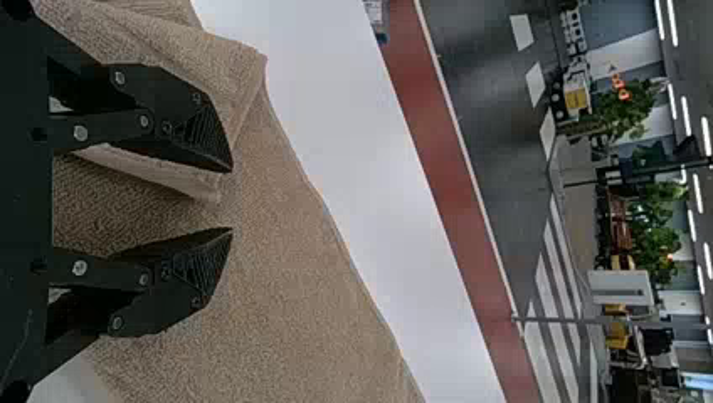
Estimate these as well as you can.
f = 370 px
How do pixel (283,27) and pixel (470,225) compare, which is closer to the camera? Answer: Pixel (283,27)
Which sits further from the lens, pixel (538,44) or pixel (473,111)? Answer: Pixel (538,44)
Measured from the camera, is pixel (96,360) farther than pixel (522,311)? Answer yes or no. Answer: No
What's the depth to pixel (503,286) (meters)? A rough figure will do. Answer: 3.2 m
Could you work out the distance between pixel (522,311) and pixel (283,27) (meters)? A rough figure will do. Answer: 3.9 m
